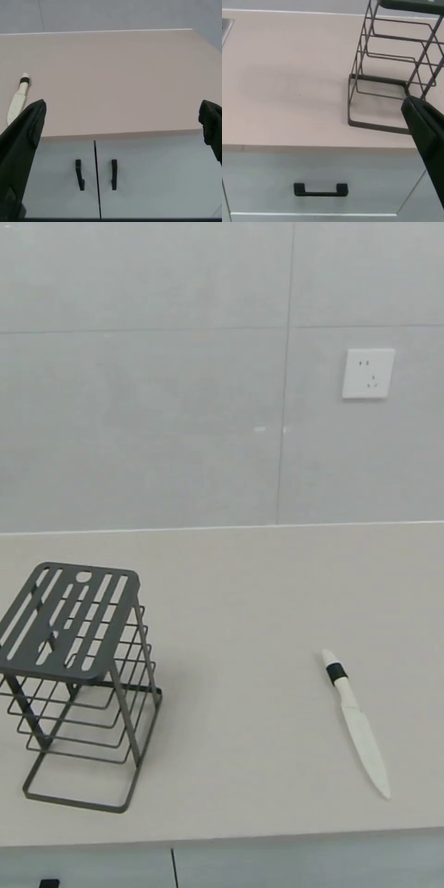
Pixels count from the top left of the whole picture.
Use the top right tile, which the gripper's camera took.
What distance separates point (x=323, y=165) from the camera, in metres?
0.41 m

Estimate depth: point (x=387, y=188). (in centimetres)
49 cm

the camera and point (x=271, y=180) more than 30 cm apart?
yes

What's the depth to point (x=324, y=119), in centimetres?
41 cm

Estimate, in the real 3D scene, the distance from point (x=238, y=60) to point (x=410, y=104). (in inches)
18 in

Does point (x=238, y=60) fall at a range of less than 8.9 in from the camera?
no

